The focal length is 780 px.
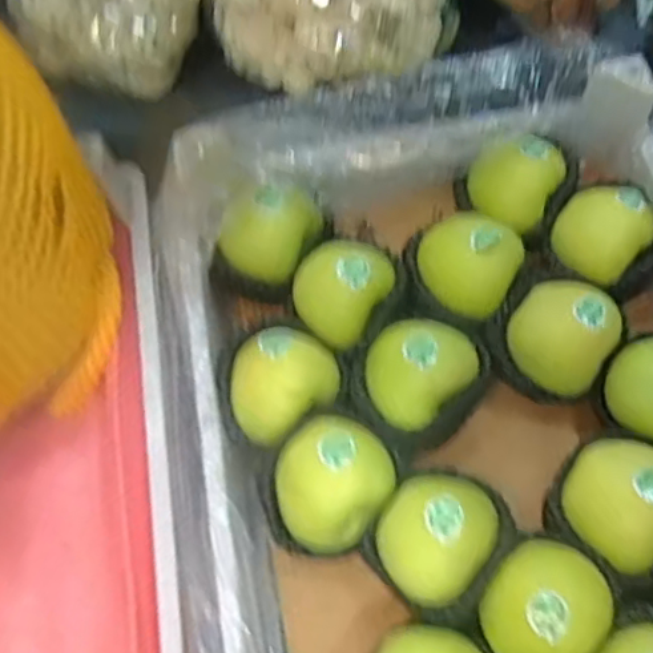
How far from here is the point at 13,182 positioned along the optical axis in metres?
0.501

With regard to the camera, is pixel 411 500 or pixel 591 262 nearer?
pixel 411 500

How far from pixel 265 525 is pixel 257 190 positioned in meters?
0.240

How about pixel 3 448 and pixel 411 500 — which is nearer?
pixel 411 500

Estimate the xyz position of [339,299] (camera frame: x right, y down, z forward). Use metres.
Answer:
(0.010, -0.019, 0.565)

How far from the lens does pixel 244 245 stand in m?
0.603

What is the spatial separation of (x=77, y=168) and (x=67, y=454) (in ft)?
0.685

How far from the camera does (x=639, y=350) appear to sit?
0.544 metres

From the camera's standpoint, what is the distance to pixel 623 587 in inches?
19.62

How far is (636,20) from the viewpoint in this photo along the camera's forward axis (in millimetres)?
650

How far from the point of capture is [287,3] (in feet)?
1.832

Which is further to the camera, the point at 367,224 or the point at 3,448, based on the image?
the point at 367,224

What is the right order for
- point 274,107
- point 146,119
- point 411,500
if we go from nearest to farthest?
1. point 411,500
2. point 274,107
3. point 146,119

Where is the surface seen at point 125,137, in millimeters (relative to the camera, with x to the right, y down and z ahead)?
(-163, -156, 662)

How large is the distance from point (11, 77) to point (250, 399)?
9.96 inches

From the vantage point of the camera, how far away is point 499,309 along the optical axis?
0.565 meters

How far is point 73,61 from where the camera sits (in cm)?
61.1

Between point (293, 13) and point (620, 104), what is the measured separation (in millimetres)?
258

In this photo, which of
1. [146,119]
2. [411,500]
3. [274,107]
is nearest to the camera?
[411,500]

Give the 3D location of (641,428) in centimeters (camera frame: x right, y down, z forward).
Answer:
(22.1, 7.2, 53.2)

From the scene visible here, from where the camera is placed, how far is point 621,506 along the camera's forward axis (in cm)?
50.1

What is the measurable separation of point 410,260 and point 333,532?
0.211 m

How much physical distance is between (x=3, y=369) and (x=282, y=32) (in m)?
0.303
